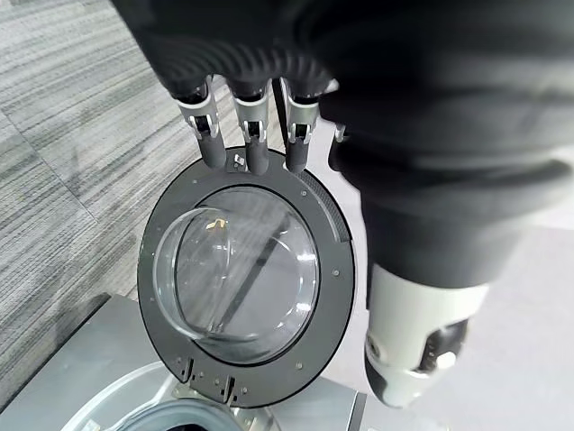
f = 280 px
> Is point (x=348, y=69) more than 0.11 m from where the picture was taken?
No.
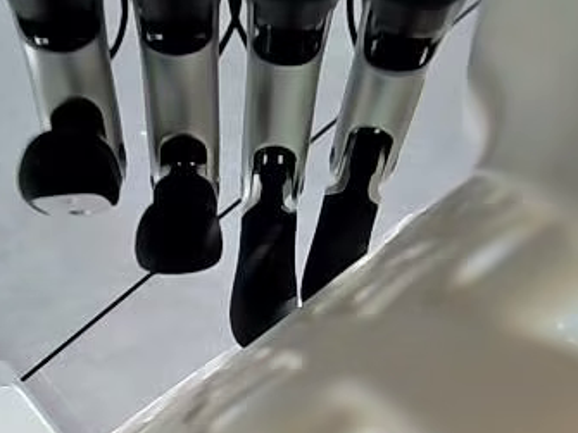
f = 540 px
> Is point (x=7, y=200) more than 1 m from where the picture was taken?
No.
